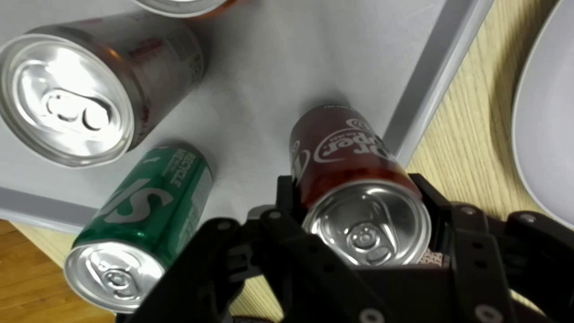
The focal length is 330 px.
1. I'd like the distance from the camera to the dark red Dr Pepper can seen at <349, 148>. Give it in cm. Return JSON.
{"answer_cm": 15}
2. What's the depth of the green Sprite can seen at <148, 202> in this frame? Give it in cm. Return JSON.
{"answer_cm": 18}
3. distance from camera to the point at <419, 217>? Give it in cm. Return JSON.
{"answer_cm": 13}
